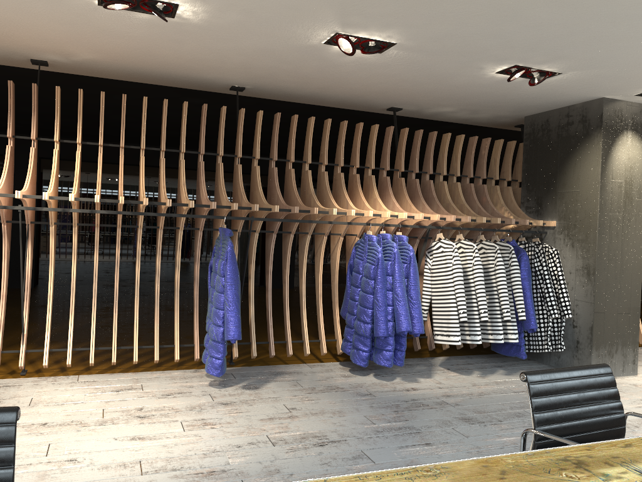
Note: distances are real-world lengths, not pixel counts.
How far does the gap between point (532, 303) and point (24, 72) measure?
5845 mm

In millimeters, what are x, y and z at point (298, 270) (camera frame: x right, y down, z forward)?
(-534, 917, 12965)

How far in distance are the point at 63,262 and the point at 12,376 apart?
6906 mm

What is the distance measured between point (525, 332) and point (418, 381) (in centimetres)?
146

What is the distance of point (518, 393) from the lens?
4877mm

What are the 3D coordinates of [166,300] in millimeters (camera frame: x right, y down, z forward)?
(-2701, 1213, 9715)

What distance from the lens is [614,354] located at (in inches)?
220

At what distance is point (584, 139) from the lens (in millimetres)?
5679

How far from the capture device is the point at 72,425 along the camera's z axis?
368cm

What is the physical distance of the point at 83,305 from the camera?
8771mm

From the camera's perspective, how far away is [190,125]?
876 cm

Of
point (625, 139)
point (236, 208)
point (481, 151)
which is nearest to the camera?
point (236, 208)

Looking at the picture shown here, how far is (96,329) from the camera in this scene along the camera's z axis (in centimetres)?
693

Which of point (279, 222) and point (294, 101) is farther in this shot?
point (294, 101)

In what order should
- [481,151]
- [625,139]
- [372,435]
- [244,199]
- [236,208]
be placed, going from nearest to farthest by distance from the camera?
[372,435]
[236,208]
[244,199]
[625,139]
[481,151]

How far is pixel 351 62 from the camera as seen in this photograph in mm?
4688

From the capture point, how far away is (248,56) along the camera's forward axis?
15.2 ft

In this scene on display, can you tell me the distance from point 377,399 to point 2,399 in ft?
9.37

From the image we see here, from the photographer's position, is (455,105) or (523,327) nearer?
(523,327)

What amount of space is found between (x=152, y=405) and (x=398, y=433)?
5.97 feet

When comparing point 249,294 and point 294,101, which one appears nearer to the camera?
point 249,294

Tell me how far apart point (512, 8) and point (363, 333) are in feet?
9.86

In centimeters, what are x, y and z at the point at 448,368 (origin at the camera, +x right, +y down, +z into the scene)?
(130, 139, 568)
